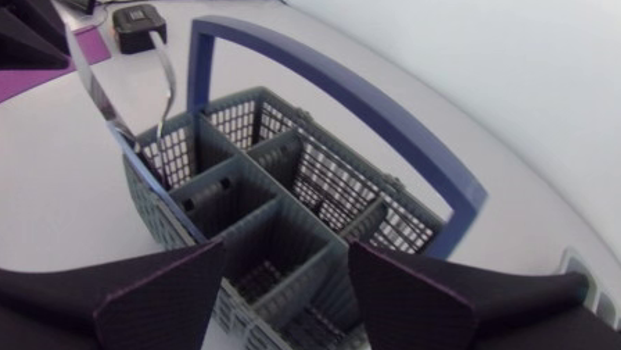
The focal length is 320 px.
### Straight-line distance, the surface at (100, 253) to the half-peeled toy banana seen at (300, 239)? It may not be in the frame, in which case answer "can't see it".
can't see it

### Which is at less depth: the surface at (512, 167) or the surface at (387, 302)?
The surface at (387, 302)

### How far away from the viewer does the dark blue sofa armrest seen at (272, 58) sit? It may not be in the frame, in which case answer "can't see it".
can't see it

